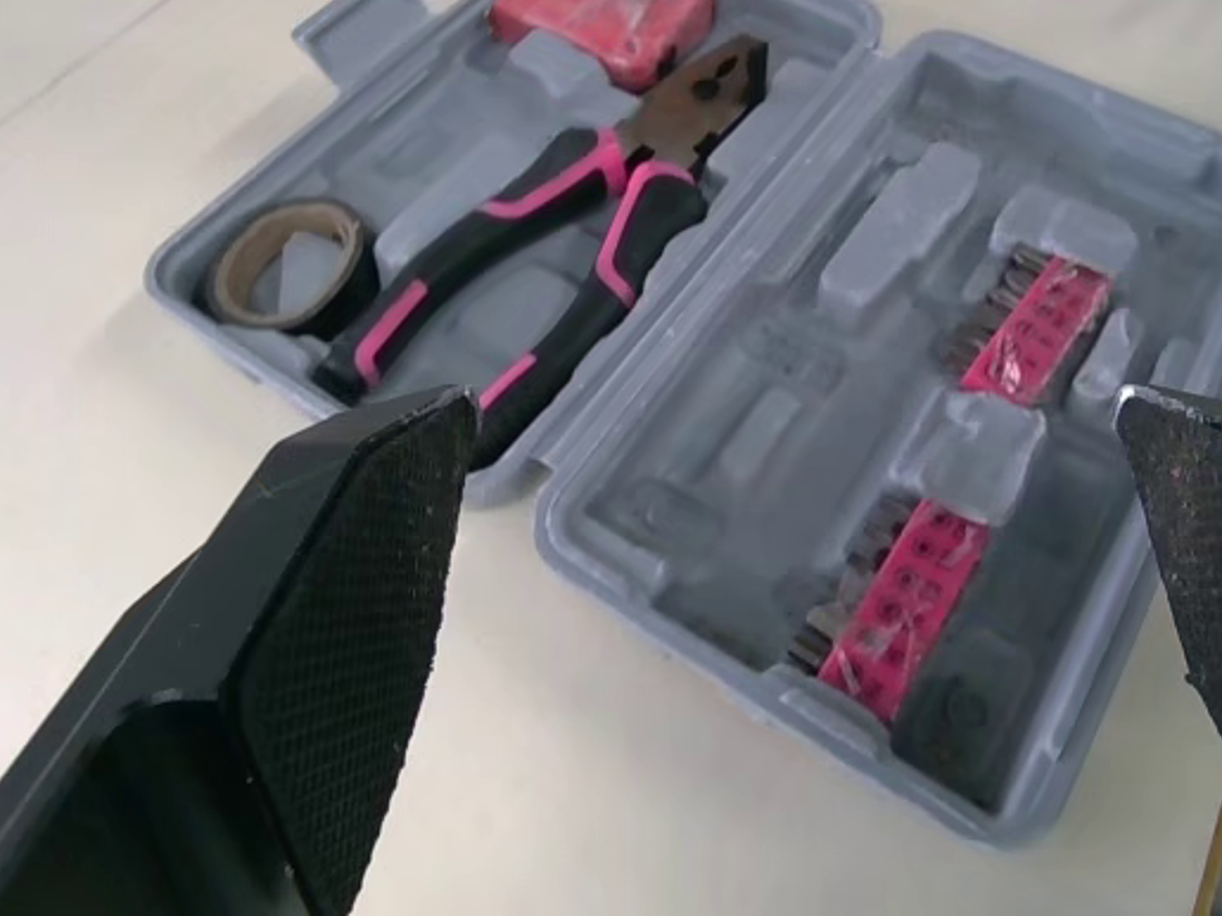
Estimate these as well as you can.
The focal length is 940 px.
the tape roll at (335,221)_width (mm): 43
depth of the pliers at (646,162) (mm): 252
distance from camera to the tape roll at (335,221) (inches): 10
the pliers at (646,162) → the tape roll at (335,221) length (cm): 8
